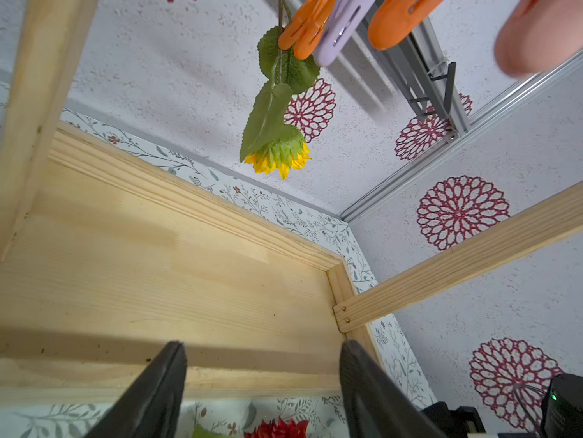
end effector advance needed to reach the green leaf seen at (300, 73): 0.235 metres.
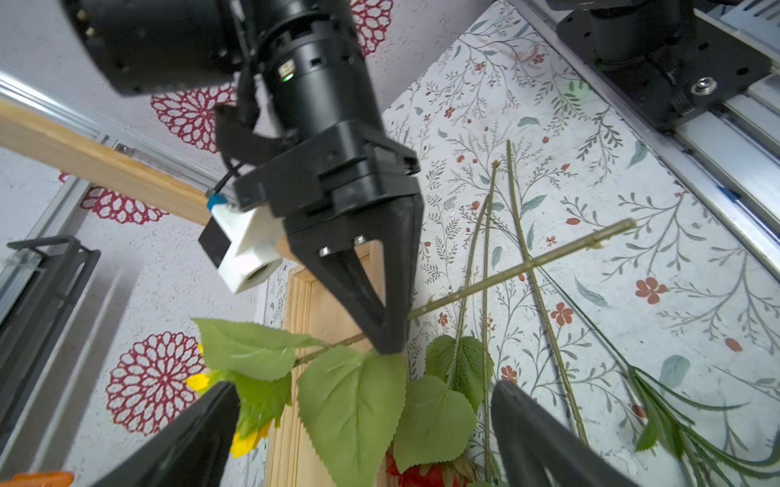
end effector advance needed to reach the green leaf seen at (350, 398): 0.038 metres.
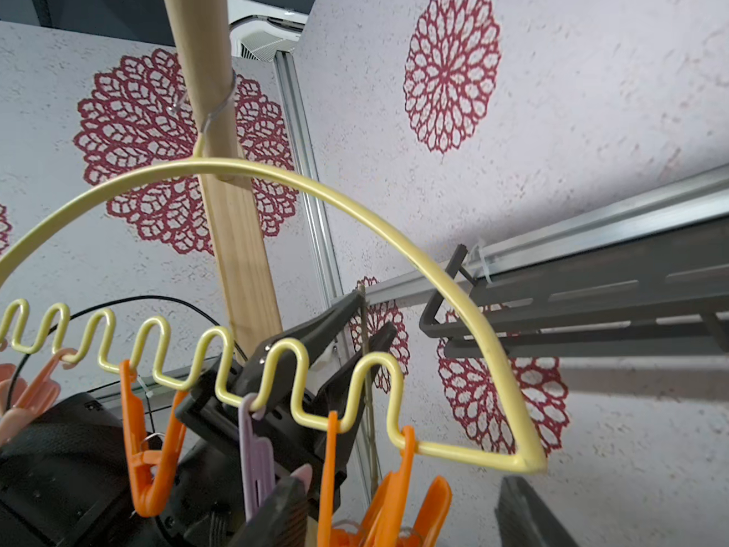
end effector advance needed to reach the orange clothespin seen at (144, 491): 0.063 metres.
